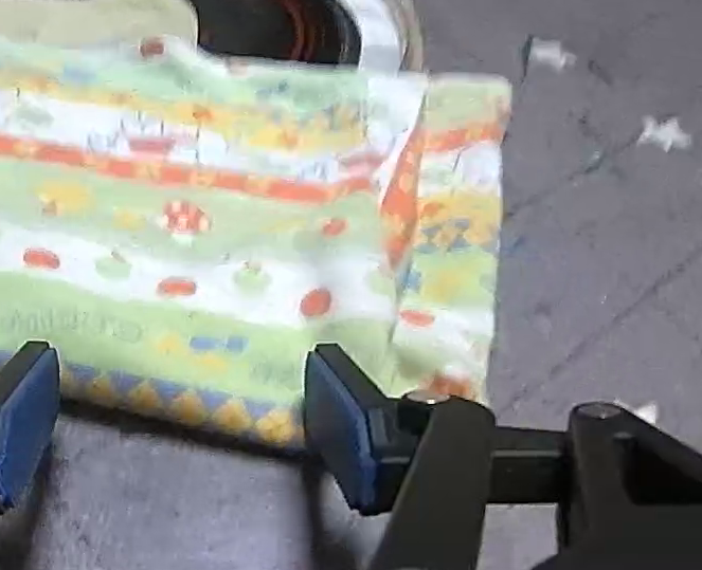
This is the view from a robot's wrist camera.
Seen from the camera, pixel x=569, y=463 lies at a depth of 9.2 cm.
Measured from the camera, pixel x=19, y=265 is 18.2 cm away.
Pixel x=364, y=331 sits 18.2 cm from the camera.
From the viewpoint of this photo, pixel x=169, y=564 is 15.6 cm away.
Of pixel x=341, y=110 and pixel x=290, y=462, the lower depth value goes to pixel x=290, y=462.
